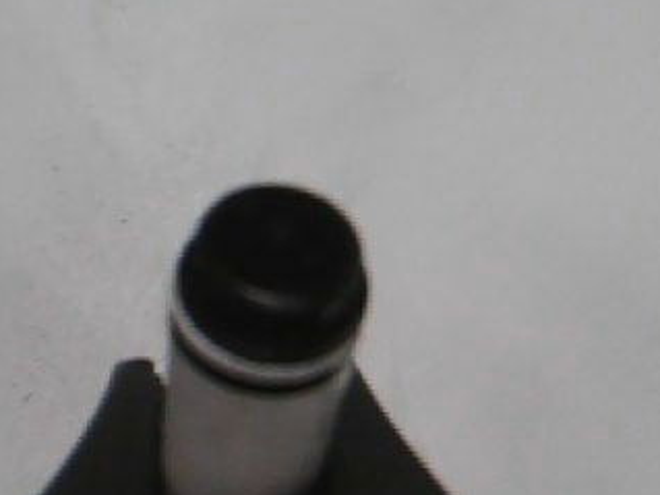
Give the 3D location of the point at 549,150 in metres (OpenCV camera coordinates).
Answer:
(0.054, -0.024, 0.257)

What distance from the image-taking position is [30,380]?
317 mm

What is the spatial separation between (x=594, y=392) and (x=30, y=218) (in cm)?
19.5

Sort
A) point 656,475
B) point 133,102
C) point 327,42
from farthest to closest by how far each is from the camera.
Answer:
point 133,102 > point 327,42 > point 656,475

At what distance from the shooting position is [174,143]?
0.319 metres

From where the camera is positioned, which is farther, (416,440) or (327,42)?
(327,42)

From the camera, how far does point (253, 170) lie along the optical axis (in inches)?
11.84

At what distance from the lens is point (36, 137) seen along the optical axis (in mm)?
351

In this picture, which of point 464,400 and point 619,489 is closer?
point 619,489

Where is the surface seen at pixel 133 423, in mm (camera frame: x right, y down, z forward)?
(-18, 16, 95)

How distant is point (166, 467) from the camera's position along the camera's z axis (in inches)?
3.59

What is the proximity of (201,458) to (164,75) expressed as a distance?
261mm

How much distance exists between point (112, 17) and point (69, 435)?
146 mm

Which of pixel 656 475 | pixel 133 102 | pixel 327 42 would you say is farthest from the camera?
pixel 133 102

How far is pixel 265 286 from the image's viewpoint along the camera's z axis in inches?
2.75

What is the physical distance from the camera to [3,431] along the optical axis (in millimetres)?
315

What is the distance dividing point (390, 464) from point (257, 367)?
2.2 cm

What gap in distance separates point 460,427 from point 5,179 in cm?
19.0

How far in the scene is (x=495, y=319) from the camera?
0.823 feet

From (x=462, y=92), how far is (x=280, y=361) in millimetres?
211

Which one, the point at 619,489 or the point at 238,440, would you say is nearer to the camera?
the point at 238,440

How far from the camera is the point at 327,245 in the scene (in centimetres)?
7.3

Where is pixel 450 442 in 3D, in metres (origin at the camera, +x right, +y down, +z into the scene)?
(0.028, 0.045, 0.248)
